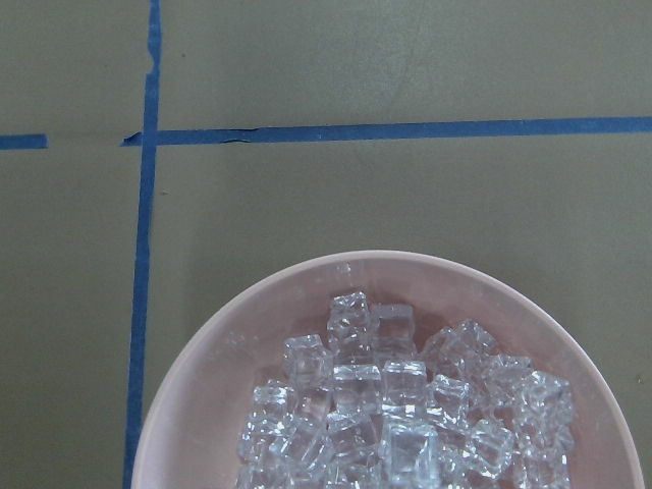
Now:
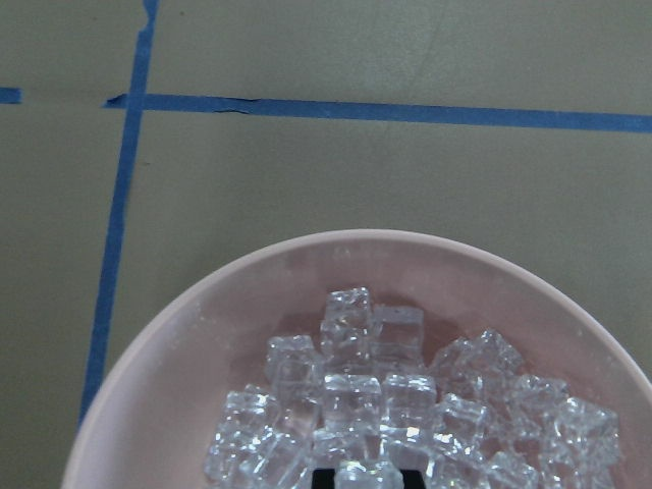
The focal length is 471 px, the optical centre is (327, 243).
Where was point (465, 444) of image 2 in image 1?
[452, 415]
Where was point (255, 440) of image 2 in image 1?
[279, 425]
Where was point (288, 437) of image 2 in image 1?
[307, 421]
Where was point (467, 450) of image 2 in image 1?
[454, 420]
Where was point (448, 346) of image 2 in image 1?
[436, 335]
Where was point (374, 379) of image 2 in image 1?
[375, 367]
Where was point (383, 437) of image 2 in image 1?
[385, 415]
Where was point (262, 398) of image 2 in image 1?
[282, 391]
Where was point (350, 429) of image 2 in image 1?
[358, 410]
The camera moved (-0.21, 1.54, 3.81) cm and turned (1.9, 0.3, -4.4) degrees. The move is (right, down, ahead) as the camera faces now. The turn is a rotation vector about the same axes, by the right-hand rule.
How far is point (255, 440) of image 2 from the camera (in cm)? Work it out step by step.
Same point in image 1: (279, 425)
Lens distortion: small
Corrected for the turn = (279, 425) rotated by (-1.9, -0.3, 4.4) degrees = (261, 439)
Parallax in x = 261 − 255 = 6 px, too small to triangulate
Estimated depth ≈ 20.3 cm
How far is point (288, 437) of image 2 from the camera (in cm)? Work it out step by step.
Same point in image 1: (307, 421)
Lens distortion: small
Corrected for the turn = (307, 421) rotated by (-1.9, -0.3, 4.4) degrees = (290, 437)
Parallax in x = 290 − 288 = 2 px, too small to triangulate
Estimated depth ≈ 20.4 cm
